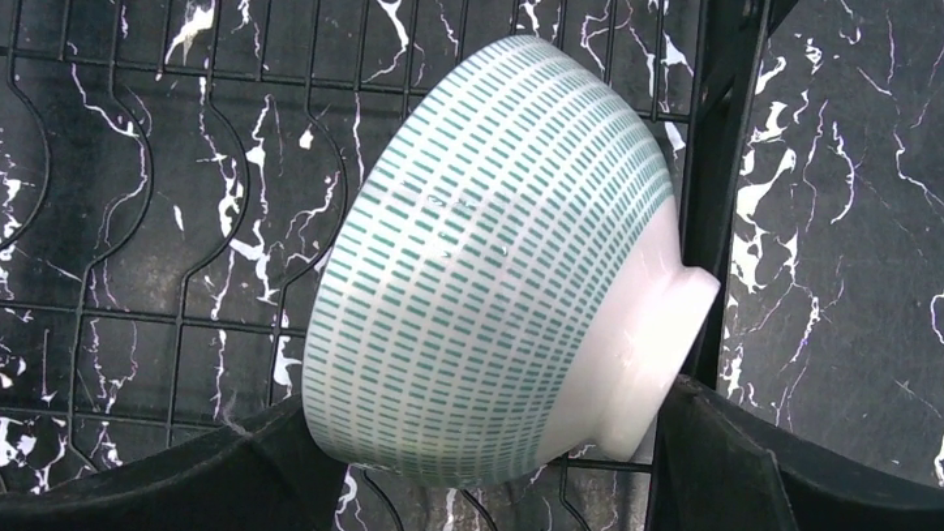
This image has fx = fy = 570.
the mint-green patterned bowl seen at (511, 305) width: 6.8 centimetres
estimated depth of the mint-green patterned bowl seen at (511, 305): 9.8 centimetres
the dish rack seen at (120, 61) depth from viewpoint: 22.4 centimetres
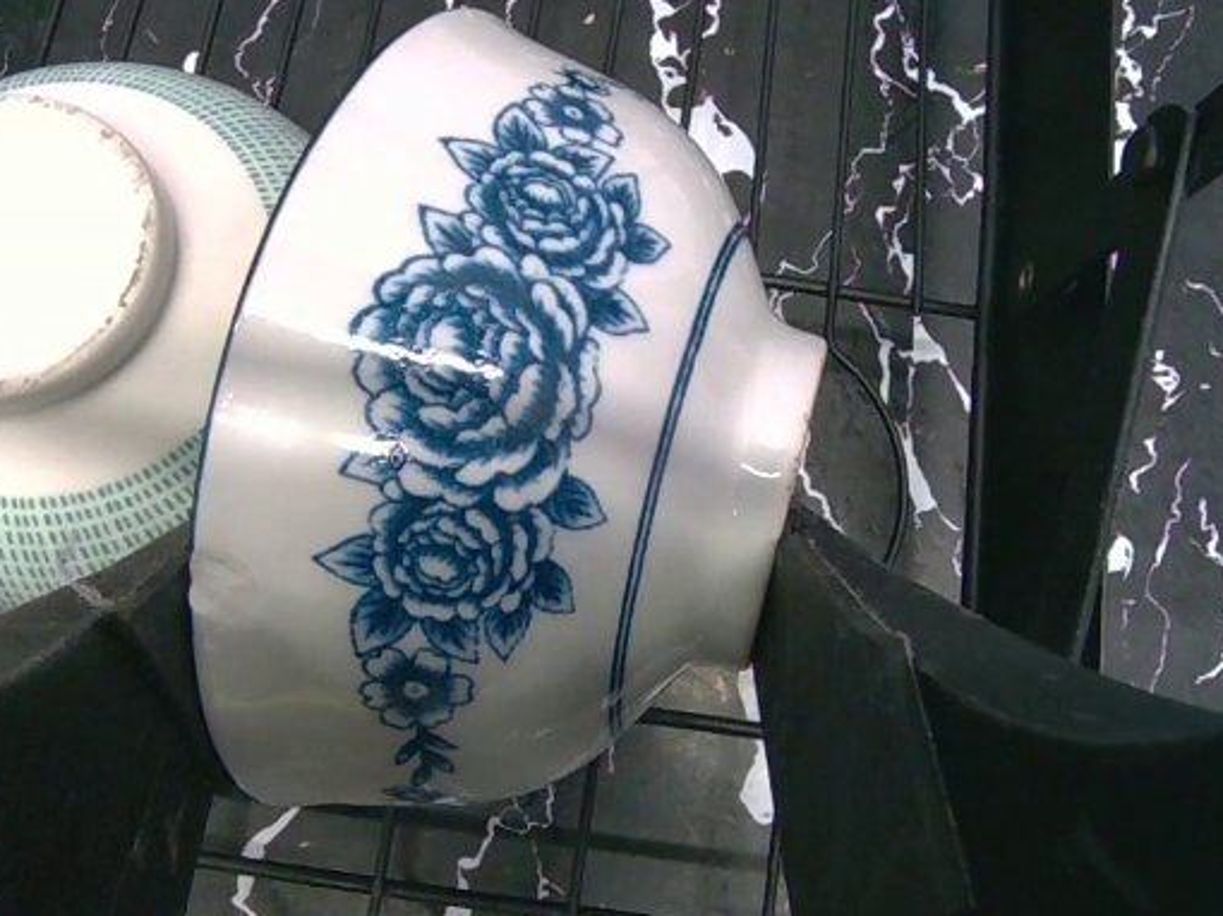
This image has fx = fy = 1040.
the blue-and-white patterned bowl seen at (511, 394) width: 6.5 centimetres
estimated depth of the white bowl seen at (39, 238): 15.1 centimetres
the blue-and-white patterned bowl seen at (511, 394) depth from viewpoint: 10.5 centimetres
